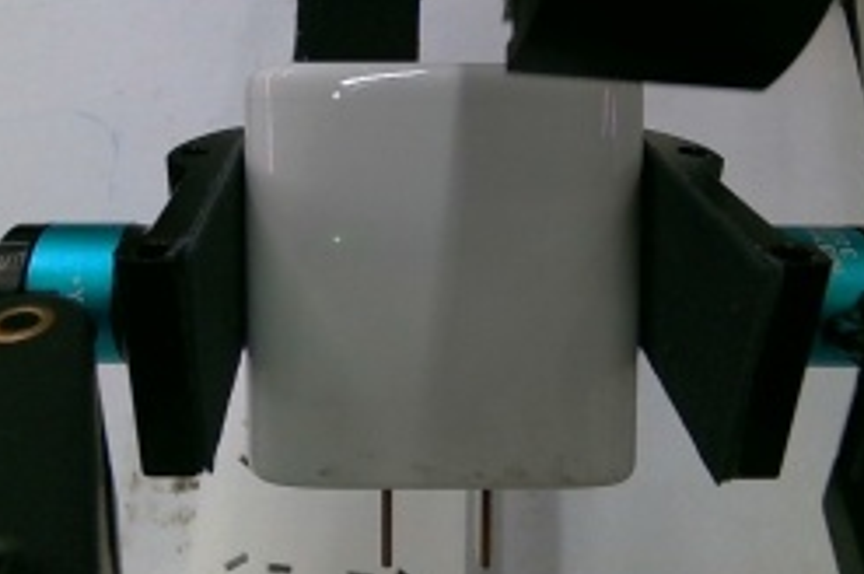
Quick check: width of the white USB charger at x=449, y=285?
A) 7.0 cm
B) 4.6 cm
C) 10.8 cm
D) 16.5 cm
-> B) 4.6 cm
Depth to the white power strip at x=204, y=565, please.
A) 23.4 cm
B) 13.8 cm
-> A) 23.4 cm
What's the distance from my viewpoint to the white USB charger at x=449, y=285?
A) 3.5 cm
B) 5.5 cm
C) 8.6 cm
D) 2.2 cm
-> C) 8.6 cm
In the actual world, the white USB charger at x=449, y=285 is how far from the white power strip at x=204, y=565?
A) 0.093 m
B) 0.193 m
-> B) 0.193 m
